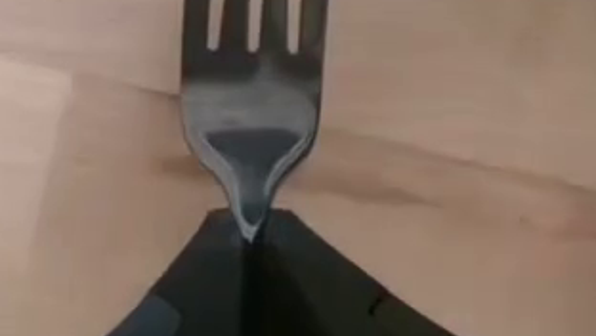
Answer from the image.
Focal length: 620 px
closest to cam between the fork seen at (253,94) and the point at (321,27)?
fork seen at (253,94)
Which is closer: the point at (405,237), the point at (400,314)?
point at (400,314)
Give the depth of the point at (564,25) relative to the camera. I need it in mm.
172
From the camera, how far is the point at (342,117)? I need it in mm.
155
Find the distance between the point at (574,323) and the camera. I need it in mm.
171
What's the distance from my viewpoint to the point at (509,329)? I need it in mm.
166
